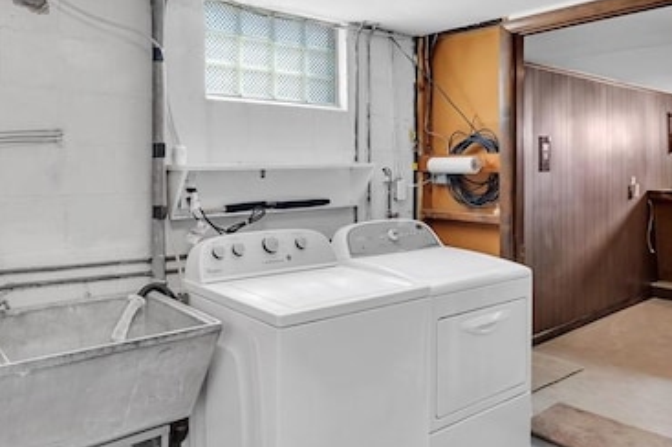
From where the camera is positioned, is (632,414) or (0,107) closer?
(0,107)

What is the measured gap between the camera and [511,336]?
2582 mm

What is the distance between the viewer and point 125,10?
227 cm

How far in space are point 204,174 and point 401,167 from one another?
1.40m

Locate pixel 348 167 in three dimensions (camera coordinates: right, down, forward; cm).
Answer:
(7, -31, 302)

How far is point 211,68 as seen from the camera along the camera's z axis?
8.68ft

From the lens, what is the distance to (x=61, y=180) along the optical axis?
217 cm

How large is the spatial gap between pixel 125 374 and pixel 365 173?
183 cm

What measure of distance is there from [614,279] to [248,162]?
3.88 meters

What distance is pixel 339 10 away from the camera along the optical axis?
9.30ft

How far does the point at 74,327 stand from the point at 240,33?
5.11 ft

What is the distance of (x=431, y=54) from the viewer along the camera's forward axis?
355 centimetres

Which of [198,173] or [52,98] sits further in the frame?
[198,173]

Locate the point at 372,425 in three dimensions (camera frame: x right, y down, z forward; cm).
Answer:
(13, 72, 209)

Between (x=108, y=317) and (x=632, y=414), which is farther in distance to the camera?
(x=632, y=414)

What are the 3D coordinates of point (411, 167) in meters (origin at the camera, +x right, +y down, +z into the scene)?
(0.48, -0.37, 3.55)

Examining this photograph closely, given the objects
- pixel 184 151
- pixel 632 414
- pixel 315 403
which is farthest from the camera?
pixel 632 414

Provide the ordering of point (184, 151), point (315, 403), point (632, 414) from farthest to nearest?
1. point (632, 414)
2. point (184, 151)
3. point (315, 403)

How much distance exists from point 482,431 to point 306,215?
1.32m

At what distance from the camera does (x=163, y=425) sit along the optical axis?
6.65 feet

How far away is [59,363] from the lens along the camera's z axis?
1.63 m

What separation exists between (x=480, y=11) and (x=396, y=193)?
45.5 inches

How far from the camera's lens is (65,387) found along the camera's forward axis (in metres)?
1.68
